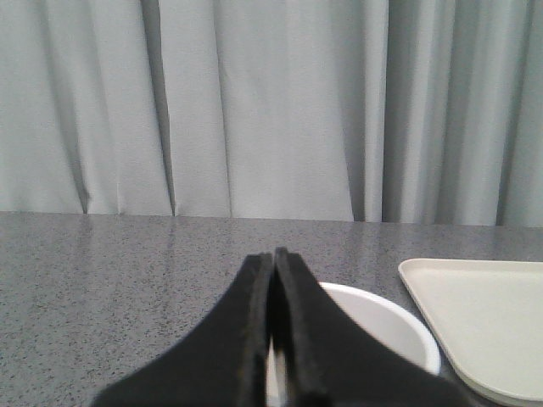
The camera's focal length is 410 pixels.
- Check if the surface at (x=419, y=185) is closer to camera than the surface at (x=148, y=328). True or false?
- False
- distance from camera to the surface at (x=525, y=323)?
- I'd say 34.8 centimetres.
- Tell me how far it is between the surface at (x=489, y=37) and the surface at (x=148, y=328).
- Roughly 58.0 centimetres in a straight line.
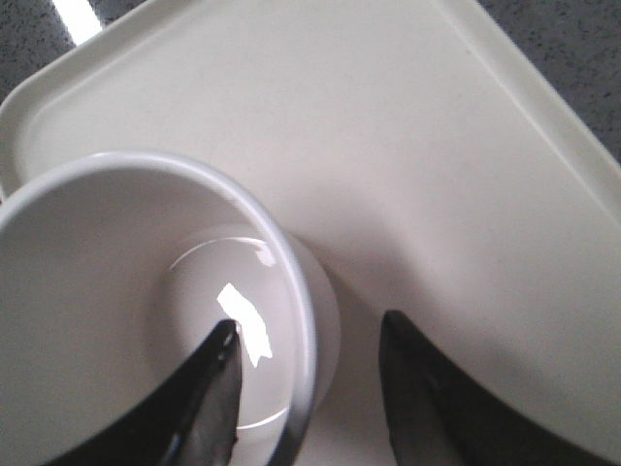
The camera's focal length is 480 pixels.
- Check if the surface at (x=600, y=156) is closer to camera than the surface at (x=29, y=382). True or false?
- False
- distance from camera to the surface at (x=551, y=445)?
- I'd say 6.3 centimetres.
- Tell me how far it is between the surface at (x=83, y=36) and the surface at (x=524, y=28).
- Roughly 21.2 centimetres in a straight line.
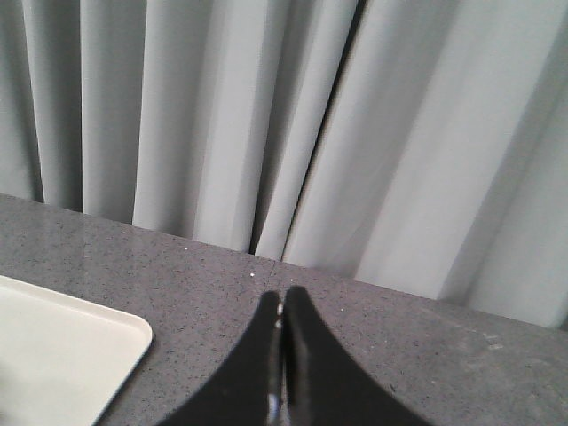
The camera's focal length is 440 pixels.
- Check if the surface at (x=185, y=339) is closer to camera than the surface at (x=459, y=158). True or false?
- True
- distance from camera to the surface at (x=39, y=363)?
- I'd say 42.4 centimetres.
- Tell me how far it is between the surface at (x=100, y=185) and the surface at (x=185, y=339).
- Roughly 32.2 centimetres in a straight line.
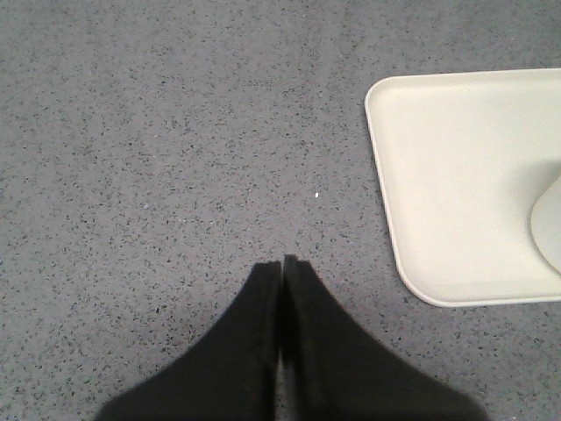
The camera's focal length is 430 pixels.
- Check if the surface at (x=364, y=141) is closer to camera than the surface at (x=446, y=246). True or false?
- False
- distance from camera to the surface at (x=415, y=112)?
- I'd say 40.7 centimetres.
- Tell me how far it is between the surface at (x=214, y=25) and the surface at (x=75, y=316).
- Roughly 32.7 centimetres in a straight line.
